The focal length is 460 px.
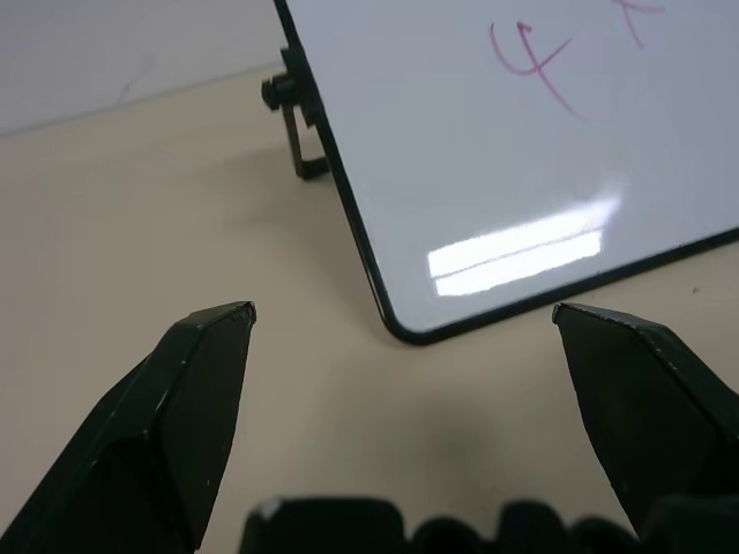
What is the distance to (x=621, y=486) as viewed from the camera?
0.254ft

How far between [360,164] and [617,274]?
104 mm

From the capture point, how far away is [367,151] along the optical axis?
0.175 meters

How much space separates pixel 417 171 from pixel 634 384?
4.61 inches

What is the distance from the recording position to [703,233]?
0.558 feet

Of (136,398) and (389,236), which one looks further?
(389,236)

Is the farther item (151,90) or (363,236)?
(151,90)

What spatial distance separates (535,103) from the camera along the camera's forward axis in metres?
0.178

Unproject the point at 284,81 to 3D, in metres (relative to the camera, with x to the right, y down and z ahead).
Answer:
(-0.035, -0.082, 0.186)

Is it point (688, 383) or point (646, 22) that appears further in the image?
point (646, 22)

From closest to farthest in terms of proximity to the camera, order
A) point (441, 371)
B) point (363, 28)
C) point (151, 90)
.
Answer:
point (441, 371) → point (363, 28) → point (151, 90)

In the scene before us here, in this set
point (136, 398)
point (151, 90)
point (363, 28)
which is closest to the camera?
point (136, 398)

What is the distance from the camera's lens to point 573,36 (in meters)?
0.185

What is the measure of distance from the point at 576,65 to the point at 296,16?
11.6 centimetres

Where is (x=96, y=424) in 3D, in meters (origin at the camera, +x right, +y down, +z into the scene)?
(-0.037, 0.019, 0.060)

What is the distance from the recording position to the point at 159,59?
0.366 m

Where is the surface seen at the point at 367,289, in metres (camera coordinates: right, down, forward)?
(-0.001, 0.004, 0.186)

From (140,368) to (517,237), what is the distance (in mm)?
138

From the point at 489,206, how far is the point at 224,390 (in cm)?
12.3

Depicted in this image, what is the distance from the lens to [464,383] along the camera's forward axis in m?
0.141

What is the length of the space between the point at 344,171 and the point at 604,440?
126 millimetres

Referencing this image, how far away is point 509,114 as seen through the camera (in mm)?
177

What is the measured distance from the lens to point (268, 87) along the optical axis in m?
0.190
